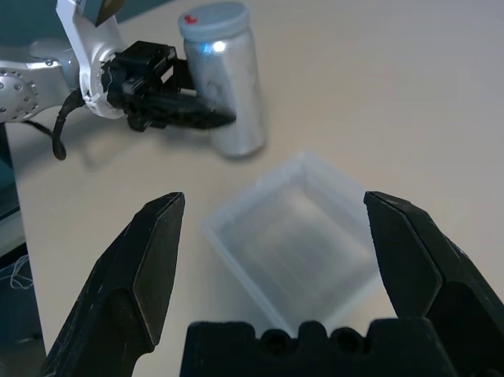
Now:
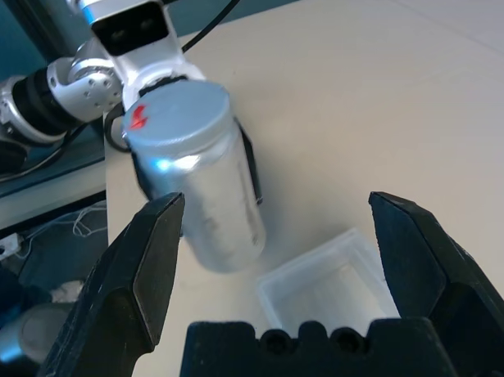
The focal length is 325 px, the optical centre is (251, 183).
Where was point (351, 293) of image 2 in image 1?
[311, 227]
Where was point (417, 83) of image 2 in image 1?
[330, 33]
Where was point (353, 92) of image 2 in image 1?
[272, 53]
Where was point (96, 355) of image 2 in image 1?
on the gripper
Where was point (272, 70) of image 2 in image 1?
hidden
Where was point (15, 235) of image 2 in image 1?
out of view
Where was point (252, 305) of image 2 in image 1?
[209, 268]
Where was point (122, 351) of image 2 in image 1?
on the gripper
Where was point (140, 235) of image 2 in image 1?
on the gripper
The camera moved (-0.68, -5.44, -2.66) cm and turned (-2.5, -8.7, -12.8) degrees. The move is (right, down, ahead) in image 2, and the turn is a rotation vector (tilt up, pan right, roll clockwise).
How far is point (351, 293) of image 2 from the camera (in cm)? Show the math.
In image 1: (311, 227)
Lens distortion: small
Without the rotation = (311, 227) rotated by (2.5, 8.7, 12.8) degrees = (353, 232)
Parallax in y = 232 - 293 = -61 px
Pixels from centre = 232 - 183 = 49 px
Depth = (focal length * move down - pixels from centre * move ahead) / parallax = (325 * (-5.44) - 49 * (-2.66)) / (-61) = (-1768 - (-130.34)) / (-61) = -1637.66 / (-61) = 26.8 cm
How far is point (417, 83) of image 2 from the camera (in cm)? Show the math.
In image 1: (330, 33)
Lens distortion: small
Without the rotation = (330, 33) rotated by (2.5, 8.7, 12.8) degrees = (423, 35)
Parallax in y = 35 - 83 = -48 px
Pixels from centre = 35 - 183 = -148 px
Depth = (focal length * move down - pixels from centre * move ahead) / parallax = (325 * (-5.44) - (-148) * (-2.66)) / (-48) = (-1768 - 393.68) / (-48) = -2161.68 / (-48) = 45.0 cm
